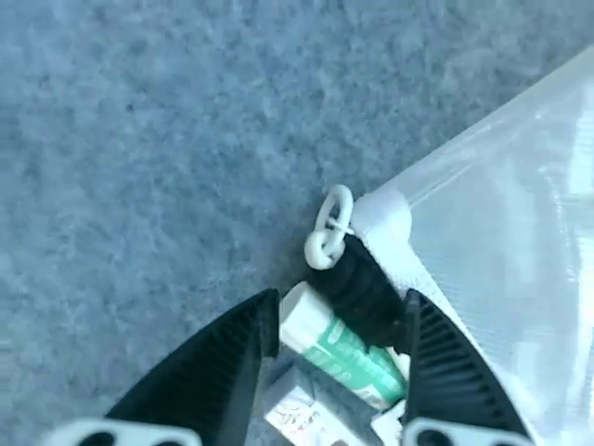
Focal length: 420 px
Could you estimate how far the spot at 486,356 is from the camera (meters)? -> Approximately 0.156 m.
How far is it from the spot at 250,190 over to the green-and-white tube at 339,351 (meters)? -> Approximately 0.060 m.
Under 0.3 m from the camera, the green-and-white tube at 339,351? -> Yep.
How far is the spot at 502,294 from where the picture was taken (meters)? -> Approximately 0.152 m.
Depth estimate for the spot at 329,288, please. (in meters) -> Approximately 0.127 m.
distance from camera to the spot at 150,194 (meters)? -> Approximately 0.136 m.
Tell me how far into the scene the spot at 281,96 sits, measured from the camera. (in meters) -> Approximately 0.134 m.
